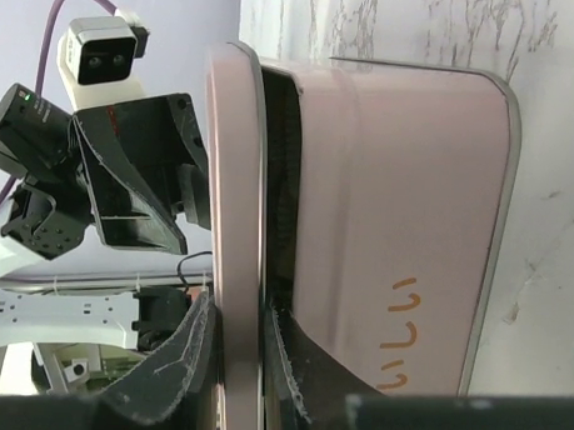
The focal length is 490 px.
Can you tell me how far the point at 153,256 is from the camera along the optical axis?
0.995 metres

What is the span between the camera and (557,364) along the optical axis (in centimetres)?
12.1

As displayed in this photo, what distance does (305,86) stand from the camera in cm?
12.4

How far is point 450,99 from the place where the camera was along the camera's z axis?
13.1 centimetres

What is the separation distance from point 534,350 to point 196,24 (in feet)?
2.248

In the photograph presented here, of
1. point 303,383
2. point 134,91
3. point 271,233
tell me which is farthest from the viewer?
point 134,91

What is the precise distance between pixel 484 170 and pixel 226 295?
76 millimetres

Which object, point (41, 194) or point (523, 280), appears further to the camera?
point (41, 194)

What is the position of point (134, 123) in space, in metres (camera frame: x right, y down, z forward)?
(-0.114, -0.068, 0.359)

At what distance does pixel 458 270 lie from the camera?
0.144m

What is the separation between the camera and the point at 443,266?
0.142 meters

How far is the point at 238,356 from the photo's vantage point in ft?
0.412

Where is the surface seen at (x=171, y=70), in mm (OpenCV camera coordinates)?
(-177, -222, 749)

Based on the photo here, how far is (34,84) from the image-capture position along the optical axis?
0.711 meters

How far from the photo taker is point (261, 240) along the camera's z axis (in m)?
0.118

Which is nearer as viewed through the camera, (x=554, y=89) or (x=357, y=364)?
(x=554, y=89)

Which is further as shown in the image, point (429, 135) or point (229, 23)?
point (229, 23)

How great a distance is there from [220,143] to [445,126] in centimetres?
5.9

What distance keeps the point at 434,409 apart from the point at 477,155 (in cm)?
11.0

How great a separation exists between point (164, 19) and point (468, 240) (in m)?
0.662

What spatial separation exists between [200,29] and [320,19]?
1.517ft

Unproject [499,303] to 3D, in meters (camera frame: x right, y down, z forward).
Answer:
(0.060, 0.025, 0.142)

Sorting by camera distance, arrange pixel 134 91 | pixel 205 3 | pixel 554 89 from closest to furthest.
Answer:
pixel 554 89 → pixel 134 91 → pixel 205 3
